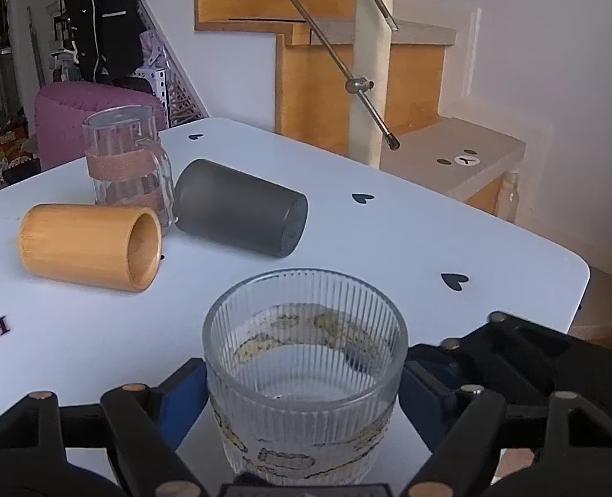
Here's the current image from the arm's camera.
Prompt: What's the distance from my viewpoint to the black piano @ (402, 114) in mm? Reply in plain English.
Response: The camera can't see the black piano from here.

Prompt: How far does the spot at (19, 120) sit from the bamboo cup @ (93, 245) in mm? Reply in plain English.
Response: My estimate is 2809 mm.

Prompt: Where in the image do you see the dark grey cup, and how far from the camera (in mm)?
Response: (242, 208), 380 mm

Prompt: Work out which of the white table @ (506, 251) and the spot at (591, 300) is closer to the camera. Reply in plain English.
Response: The white table @ (506, 251) is the nearer one.

